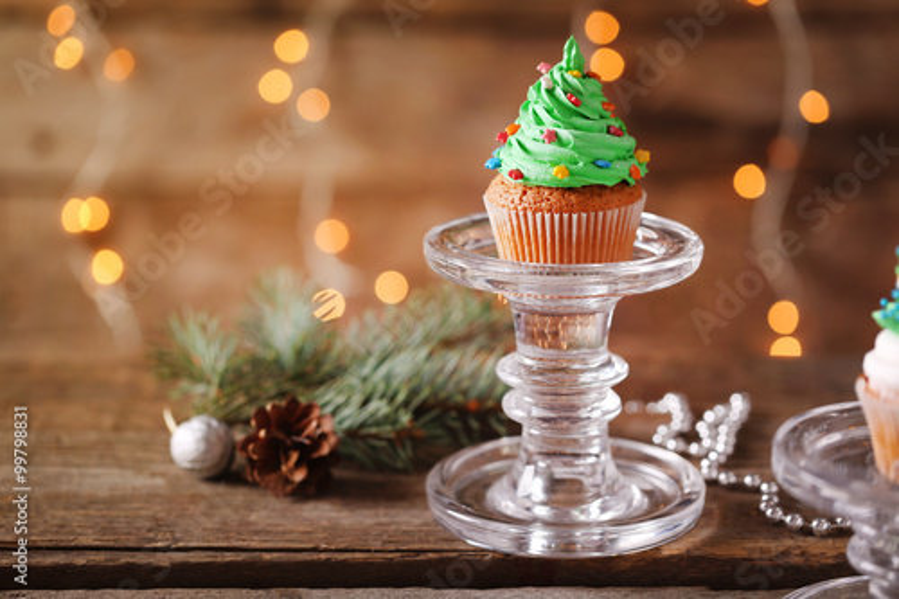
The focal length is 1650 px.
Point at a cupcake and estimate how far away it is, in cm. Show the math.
Pixel: (567, 173)
Endpoints: (563, 263), (570, 38)
Size in the image = √((570 - 563)² + (263 - 38)²) = 225 px
Real size ≈ 8.6 cm
Depth = focal length × real size / size in the image = 1650 × 8.6 / 225 = 63.1 cm
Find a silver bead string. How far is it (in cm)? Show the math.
Pixel: (721, 450)
Endpoints: (631, 400), (838, 533)
Size in the image = √((838 - 631)² + (533 - 400)²) = 246 px
Real size ≈ 10.8 cm
Depth = focal length × real size / size in the image = 1650 × 10.8 / 246 = 72.4 cm
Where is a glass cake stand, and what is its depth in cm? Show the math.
Pixel: (565, 409)
Endpoints: (561, 265), (569, 556)
Size in the image = √((569 - 561)² + (556 - 265)²) = 291 px
Real size ≈ 11.4 cm
Depth = focal length × real size / size in the image = 1650 × 11.4 / 291 = 64.6 cm
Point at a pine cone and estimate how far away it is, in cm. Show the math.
Pixel: (290, 448)
Endpoints: (270, 490), (311, 403)
Size in the image = √((311 - 270)² + (490 - 403)²) = 96 px
Real size ≈ 3.9 cm
Depth = focal length × real size / size in the image = 1650 × 3.9 / 96 = 67.0 cm
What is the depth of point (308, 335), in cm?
74.7
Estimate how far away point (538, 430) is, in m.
0.66
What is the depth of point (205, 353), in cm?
74.2
